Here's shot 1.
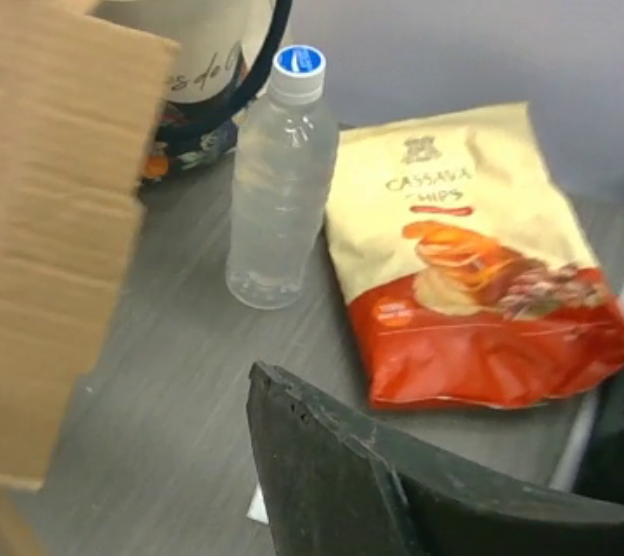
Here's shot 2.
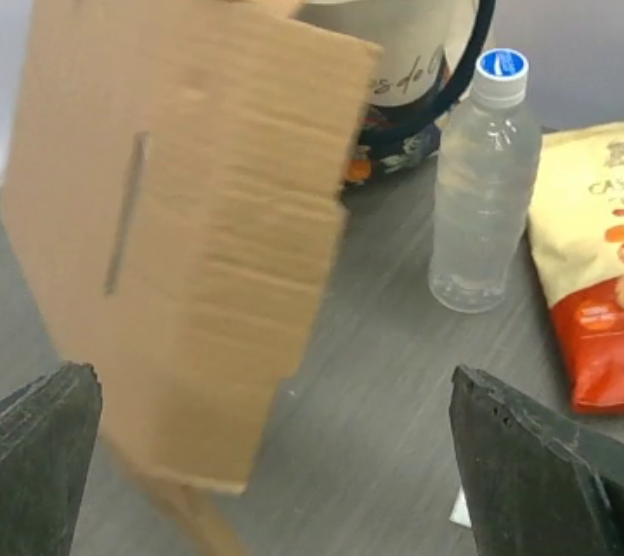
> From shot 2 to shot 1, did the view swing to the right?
Yes
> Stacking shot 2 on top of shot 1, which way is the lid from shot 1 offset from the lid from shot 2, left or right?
Left
